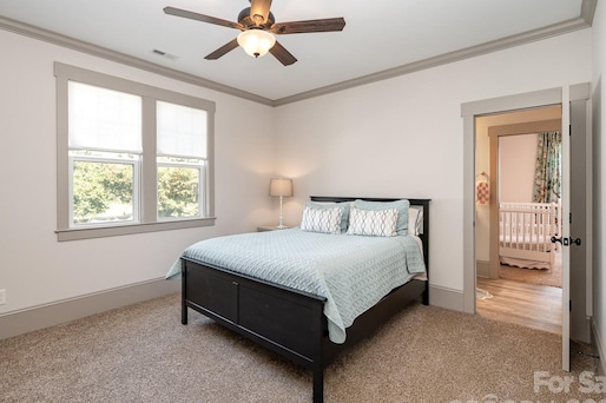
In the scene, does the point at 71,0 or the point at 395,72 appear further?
the point at 395,72

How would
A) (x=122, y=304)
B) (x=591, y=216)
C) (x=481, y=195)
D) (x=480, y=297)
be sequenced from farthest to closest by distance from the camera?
(x=481, y=195)
(x=480, y=297)
(x=122, y=304)
(x=591, y=216)

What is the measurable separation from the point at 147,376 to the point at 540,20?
4.21 metres

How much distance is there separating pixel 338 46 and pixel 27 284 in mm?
3735

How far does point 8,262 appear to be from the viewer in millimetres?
2582

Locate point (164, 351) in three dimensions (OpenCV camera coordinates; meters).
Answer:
(-1.12, 1.20, 2.48)

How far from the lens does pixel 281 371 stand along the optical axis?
90.2 inches

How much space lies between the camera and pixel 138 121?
3449 millimetres

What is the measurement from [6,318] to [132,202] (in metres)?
1.50

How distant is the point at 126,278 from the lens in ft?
11.2

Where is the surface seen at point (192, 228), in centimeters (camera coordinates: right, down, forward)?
(-147, 34, 406)

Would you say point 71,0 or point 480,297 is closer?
point 71,0

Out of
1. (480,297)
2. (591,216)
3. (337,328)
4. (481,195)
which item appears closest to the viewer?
(337,328)

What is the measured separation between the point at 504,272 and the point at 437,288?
2.19 meters

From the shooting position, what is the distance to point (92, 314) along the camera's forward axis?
311 cm

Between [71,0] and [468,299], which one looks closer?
[71,0]

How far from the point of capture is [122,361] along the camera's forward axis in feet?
7.63

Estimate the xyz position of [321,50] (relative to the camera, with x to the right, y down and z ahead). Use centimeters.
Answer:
(18, -159, 326)

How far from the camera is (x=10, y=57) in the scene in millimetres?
2517

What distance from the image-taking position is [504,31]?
2.98m

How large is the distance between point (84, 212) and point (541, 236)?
20.9 feet

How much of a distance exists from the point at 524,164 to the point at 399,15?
225 inches

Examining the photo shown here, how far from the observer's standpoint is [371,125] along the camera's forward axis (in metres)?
4.11
